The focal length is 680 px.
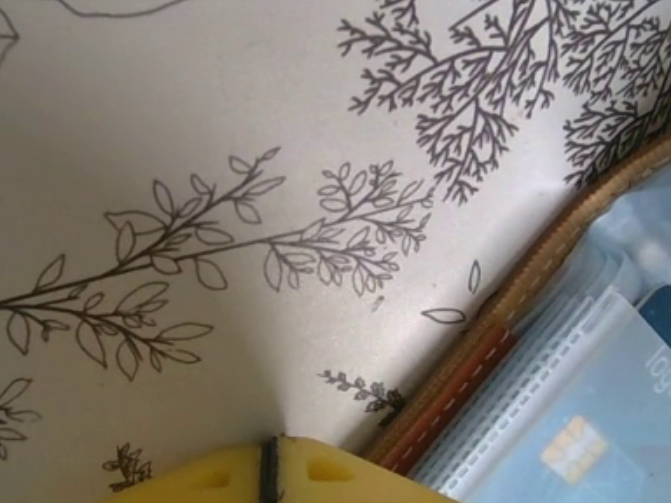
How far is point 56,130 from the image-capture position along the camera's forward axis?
0.063m

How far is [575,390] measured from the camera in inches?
3.96

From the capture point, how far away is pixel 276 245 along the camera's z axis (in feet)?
0.265

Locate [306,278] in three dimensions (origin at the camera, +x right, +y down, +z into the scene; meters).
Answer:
(-0.004, 0.003, 0.085)

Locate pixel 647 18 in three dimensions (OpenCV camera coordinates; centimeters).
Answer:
(4.1, -3.1, 9.4)

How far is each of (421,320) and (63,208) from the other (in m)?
0.051

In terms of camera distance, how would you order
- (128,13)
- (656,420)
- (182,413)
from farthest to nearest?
1. (656,420)
2. (182,413)
3. (128,13)

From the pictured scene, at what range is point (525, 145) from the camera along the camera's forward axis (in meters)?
0.093

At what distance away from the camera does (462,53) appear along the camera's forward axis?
0.082m

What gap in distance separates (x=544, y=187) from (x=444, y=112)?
2.2cm

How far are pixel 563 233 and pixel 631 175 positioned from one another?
0.013m

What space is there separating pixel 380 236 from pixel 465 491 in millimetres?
39

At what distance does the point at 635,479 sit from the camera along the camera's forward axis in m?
0.114

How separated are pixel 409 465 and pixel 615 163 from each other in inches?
2.08

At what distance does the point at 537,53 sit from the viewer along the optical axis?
8.8cm

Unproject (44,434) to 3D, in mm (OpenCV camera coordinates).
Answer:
(-34, 21, 76)

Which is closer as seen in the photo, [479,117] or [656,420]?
[479,117]

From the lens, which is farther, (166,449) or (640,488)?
(640,488)

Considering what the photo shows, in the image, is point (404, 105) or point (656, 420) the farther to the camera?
point (656, 420)

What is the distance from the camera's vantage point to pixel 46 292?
69mm

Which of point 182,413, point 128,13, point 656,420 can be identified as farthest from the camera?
point 656,420

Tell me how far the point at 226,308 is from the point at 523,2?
5.1cm

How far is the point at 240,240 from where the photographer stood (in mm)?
78
